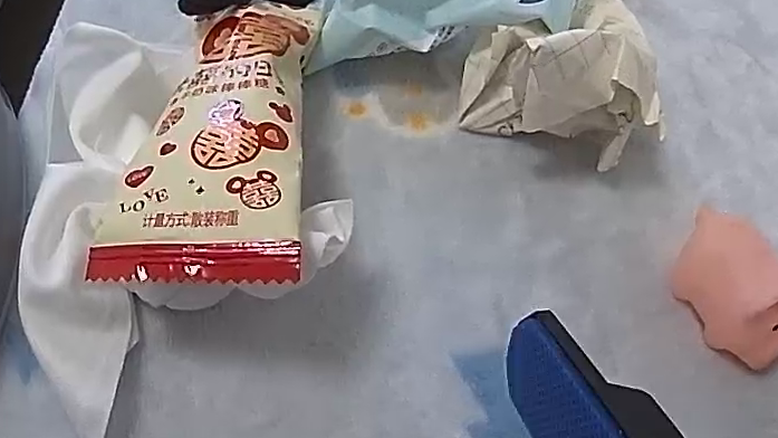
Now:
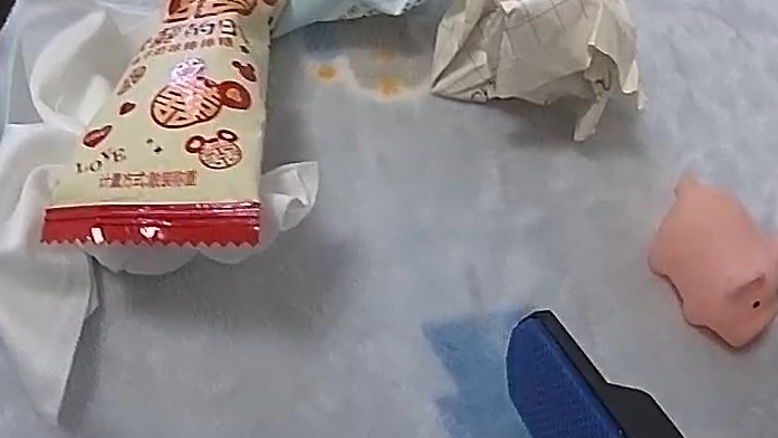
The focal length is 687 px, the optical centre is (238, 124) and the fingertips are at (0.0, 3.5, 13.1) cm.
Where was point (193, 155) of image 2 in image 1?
[234, 196]
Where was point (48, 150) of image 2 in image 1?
[89, 188]
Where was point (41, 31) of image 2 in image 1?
[79, 71]
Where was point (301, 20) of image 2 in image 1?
[332, 58]
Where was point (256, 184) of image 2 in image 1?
[295, 223]
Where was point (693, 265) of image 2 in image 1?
[712, 290]
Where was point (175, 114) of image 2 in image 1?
[216, 155]
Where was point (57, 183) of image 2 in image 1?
[100, 222]
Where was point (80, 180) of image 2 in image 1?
[124, 220]
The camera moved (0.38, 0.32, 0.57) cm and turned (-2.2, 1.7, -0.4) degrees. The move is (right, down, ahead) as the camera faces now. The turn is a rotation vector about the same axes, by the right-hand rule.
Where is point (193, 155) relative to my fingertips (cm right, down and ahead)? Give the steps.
Match in image 1: (234, 196)
Lens distortion: small
With the camera's turn undone = (234, 196) rotated by (2.2, -1.7, 0.4) degrees = (213, 169)
Shift in x = 213 - 193 = 20 px
Pixels from centre = 213 - 238 = -25 px
Depth = (focal length × move right - pixels from centre × move ahead) / shift = (687 × 0.38 - (-25) × 0.57) / 20 = (261.06 - (-14.25)) / 20 = 275.31 / 20 = 13.8 cm
Right of the camera = (x - centre x) × depth / focal length = (193 - 238) × 13.8 / 687 = -0.9 cm
Down from the camera = (y - centre y) × depth / focal length = (155 - 124) × 13.8 / 687 = 0.6 cm
From the fingertips = (right, down, depth) - fingertips = (-0.9, 0.6, 13.8) - (0.0, 3.5, 13.1) = (-0.9, -2.9, 0.7) cm
Would closing now pinch that exact spot? no
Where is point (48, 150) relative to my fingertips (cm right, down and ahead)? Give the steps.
Match in image 1: (89, 188)
Lens distortion: too large to triangulate
Depth ≈ 16.3 cm
Right of the camera = (x - centre x) × depth / focal length = (48 - 238) × 16.3 / 687 = -4.5 cm
Down from the camera = (y - centre y) × depth / focal length = (150 - 124) × 16.3 / 687 = 0.6 cm
From the fingertips = (right, down, depth) - fingertips = (-4.5, 0.6, 16.3) - (0.0, 3.5, 13.1) = (-4.5, -2.9, 3.2) cm
Would closing now pinch that exact spot? no
